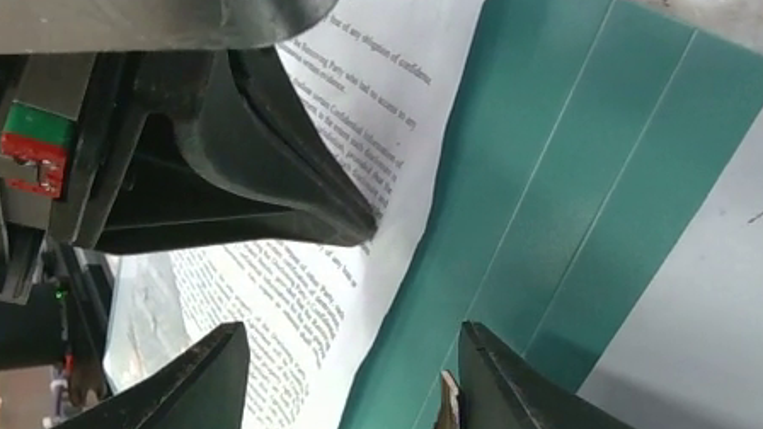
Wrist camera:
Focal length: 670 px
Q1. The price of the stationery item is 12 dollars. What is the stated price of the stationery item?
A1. 12 dollars

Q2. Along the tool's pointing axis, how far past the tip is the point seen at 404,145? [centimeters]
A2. 6.7 cm.

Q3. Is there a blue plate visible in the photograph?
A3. No, there is no blue plate visible.

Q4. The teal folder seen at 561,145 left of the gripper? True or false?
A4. False.

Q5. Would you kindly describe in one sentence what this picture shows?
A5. The picture shows black gripper parts above a white sheet of printed text, beside a teal-green, folder-like item with pale lines running along it.

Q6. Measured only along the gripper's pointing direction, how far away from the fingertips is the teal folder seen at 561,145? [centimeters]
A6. 3.4 cm.

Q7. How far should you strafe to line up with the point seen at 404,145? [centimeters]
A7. Right by 1.4 cm.

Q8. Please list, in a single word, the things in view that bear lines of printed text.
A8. Paper

